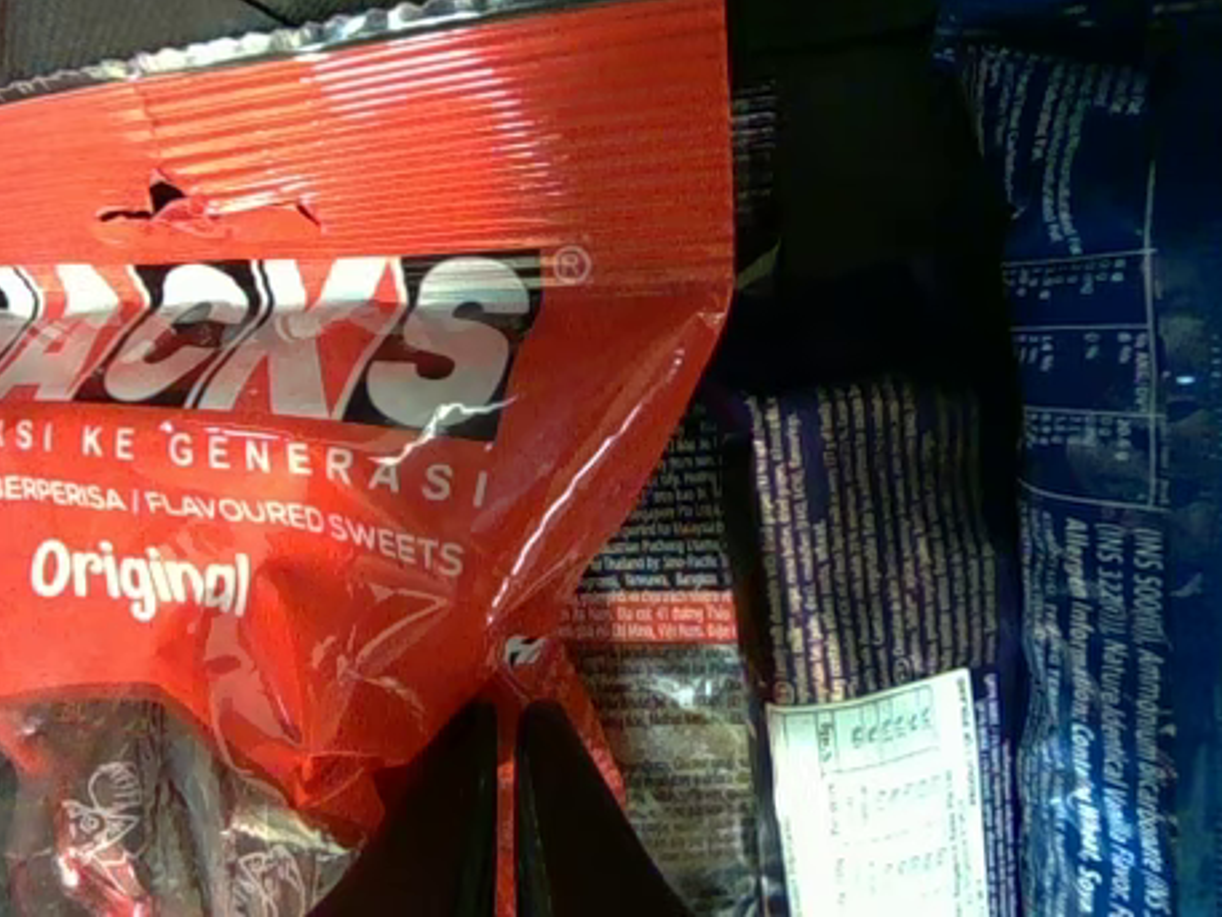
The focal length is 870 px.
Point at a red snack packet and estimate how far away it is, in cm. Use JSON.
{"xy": [311, 263], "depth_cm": 9.4}
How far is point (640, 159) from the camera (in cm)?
7.9
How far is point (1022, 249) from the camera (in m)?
0.087
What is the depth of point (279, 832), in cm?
8.6
